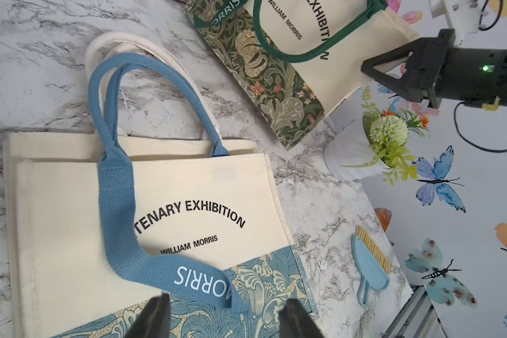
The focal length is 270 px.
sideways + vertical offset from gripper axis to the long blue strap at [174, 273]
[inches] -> Move 2.1 inches left and 6.2 inches down.
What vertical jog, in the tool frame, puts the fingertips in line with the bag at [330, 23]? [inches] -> Move 2.9 inches up.
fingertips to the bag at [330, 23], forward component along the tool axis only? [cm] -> About 36.2 centimeters.
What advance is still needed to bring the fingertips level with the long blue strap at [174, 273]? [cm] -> About 15.0 centimeters.
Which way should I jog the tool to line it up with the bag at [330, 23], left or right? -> right
